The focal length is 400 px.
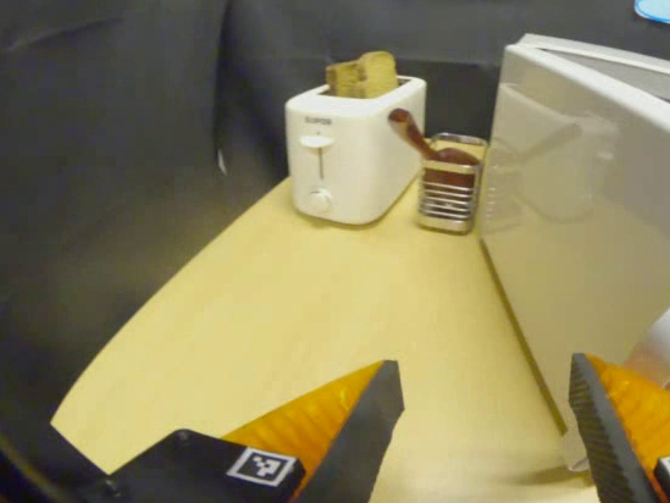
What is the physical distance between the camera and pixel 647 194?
123mm

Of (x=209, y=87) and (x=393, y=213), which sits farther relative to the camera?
(x=209, y=87)

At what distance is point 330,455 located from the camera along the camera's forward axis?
0.09 m

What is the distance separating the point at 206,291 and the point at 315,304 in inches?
4.95

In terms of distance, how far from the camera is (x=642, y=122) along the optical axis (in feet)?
0.39

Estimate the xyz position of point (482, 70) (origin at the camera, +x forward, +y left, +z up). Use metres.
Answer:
(0.670, -0.278, 0.421)

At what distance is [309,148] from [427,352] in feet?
0.91

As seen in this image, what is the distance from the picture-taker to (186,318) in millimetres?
382

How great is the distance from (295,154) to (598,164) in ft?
1.19

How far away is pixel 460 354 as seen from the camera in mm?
319

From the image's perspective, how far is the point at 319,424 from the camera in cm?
11.1

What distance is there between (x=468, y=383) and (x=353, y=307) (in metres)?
0.14

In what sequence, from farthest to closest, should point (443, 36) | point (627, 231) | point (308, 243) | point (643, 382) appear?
1. point (443, 36)
2. point (308, 243)
3. point (627, 231)
4. point (643, 382)

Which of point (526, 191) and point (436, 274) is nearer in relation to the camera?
point (526, 191)

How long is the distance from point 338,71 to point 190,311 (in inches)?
14.46

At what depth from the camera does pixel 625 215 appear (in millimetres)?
142

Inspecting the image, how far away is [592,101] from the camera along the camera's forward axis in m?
0.16

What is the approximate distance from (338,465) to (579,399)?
0.278 ft

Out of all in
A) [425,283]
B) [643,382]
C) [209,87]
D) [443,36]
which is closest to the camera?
[643,382]

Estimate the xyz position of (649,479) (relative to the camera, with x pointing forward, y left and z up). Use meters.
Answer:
(0.053, -0.061, -0.065)

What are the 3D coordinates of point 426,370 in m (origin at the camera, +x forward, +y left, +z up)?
(0.310, -0.069, -0.115)

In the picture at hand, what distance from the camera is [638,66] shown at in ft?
0.80

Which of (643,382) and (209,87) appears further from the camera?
(209,87)
